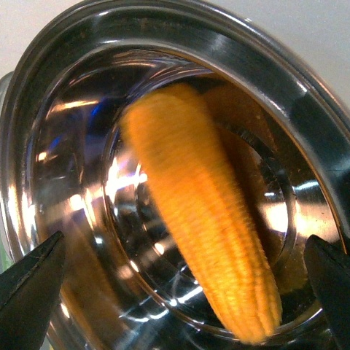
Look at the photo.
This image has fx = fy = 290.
For the fingertips to be even with the corn seen at column 205, row 219, the arm must advance 5 cm.
